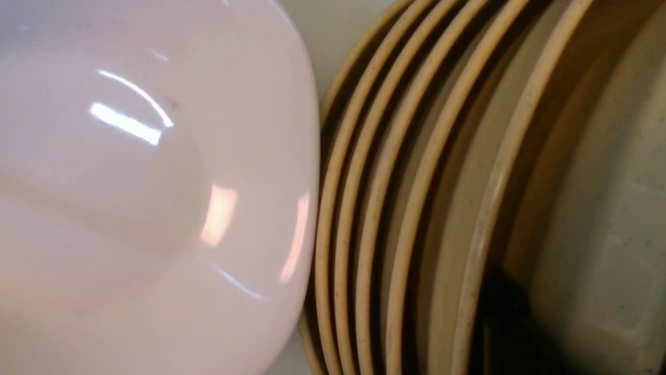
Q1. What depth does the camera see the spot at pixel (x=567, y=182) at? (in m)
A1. The camera is 0.097m from the spot at pixel (x=567, y=182).

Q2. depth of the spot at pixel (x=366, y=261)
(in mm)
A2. About 119mm.

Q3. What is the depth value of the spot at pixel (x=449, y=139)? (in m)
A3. 0.103m.

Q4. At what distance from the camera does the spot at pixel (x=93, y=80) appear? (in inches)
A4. It's 5.1in away.

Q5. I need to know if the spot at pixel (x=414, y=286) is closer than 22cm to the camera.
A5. Yes.

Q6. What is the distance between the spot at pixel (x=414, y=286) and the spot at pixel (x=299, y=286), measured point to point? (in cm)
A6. ~4.5cm

